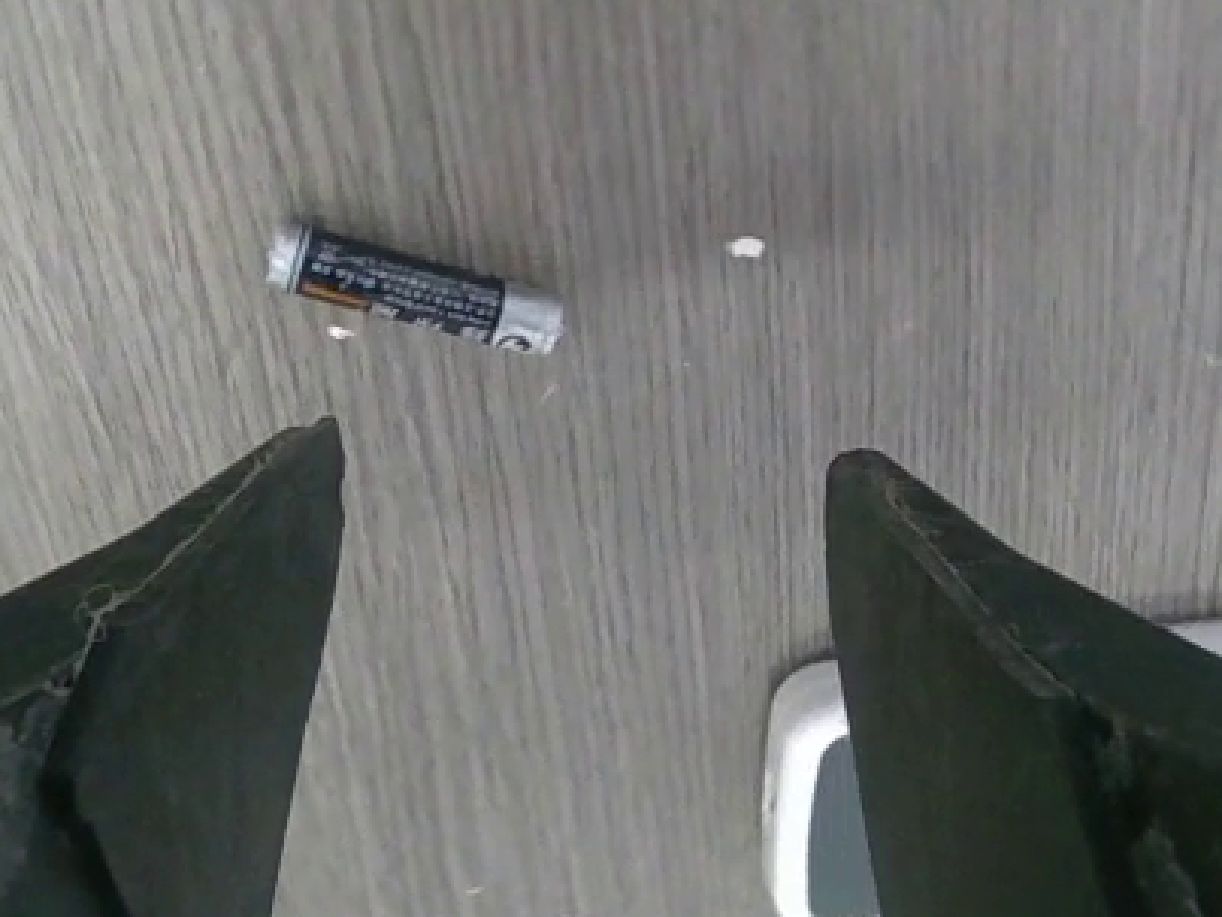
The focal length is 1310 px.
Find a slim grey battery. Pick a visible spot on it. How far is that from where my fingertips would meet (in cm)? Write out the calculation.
Where the fingertips would meet: pixel (576, 461), depth ≈ 14.9 cm
Slim grey battery: pixel (358, 276), depth ≈ 18.5 cm
Forward = object depth - fingertip depth = 18.5 - 14.9 = 3.6 cm
Right of the fingertips ≈ -3.2 cm
Down from the fingertips ≈ -2.2 cm
Total distance = sqrt(forward^2 + right^2 + down^2) = sqrt(3.6^2 + (-3.2)^2 + (-2.2)^2) = 5.3 cm
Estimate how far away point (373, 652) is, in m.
0.22
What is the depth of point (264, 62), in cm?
17.7
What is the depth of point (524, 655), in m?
0.22
